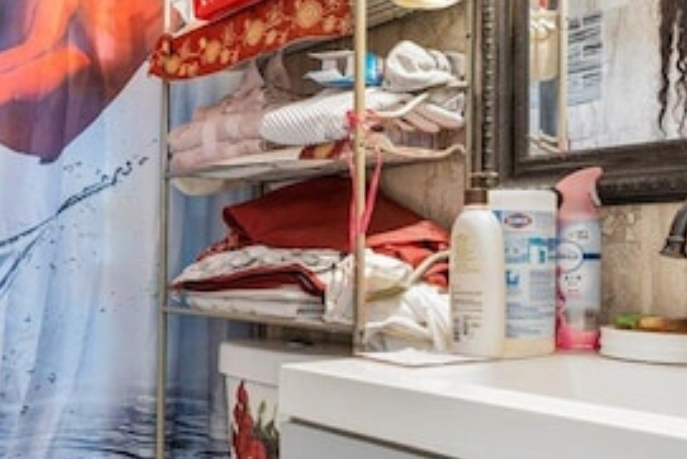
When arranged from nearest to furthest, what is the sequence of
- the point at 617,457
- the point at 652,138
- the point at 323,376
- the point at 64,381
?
the point at 617,457 → the point at 323,376 → the point at 652,138 → the point at 64,381

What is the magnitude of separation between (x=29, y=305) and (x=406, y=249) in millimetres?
774

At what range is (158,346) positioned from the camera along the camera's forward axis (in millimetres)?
1692

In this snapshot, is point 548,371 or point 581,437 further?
point 548,371

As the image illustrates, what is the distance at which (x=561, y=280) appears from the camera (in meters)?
1.13

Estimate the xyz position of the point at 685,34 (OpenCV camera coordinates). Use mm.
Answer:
(433, -249, 1099)

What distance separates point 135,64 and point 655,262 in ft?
3.61

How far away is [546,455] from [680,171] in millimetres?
545

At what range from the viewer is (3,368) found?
1525 mm

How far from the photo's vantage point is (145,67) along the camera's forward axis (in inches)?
67.3

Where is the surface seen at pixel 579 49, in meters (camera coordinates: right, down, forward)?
(0.33, -0.26, 1.21)

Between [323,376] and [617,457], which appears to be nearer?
[617,457]

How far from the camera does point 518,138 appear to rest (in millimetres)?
1282

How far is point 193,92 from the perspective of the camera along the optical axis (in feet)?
5.86

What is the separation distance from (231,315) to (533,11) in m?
0.70

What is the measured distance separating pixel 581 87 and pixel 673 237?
1.05ft

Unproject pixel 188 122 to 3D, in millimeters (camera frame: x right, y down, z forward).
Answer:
(-318, -216, 1632)

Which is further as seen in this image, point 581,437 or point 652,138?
point 652,138

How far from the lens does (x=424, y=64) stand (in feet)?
4.26

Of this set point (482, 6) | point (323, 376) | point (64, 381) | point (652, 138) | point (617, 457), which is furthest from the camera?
point (64, 381)

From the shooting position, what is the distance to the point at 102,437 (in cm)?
163

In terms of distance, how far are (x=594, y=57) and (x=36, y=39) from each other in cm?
105

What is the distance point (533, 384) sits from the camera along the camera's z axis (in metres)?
1.04
